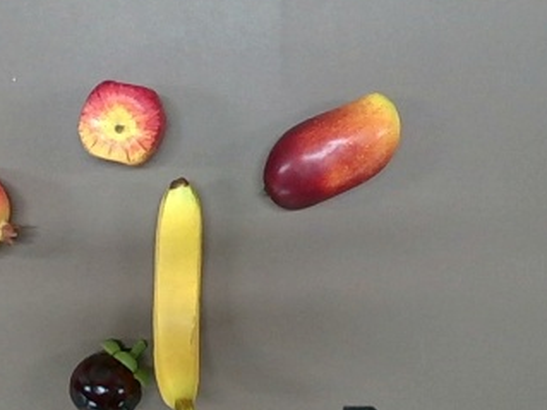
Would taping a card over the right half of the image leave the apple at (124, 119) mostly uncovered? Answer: yes
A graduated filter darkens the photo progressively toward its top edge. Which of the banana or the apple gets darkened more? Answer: the apple
